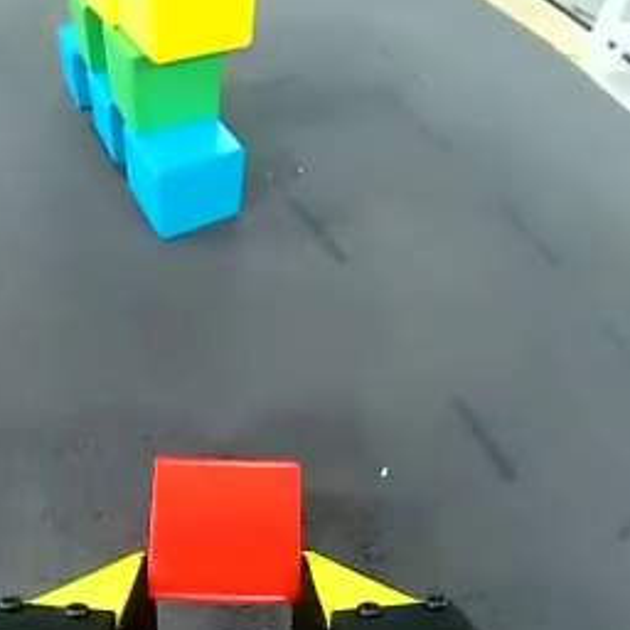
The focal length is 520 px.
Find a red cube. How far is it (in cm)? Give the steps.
Pixel: (222, 513)
Edge pixels: (152, 529), (301, 535)
Apparent size = √((301 - 152)² + (535 - 529)²) = 149 px
Real size ≈ 3.0 cm
Depth = focal length × real size / apparent size = 520 × 3.0 / 149 = 10.5 cm
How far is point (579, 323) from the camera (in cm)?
16.5
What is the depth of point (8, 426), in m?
0.135
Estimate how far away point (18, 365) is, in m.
0.144
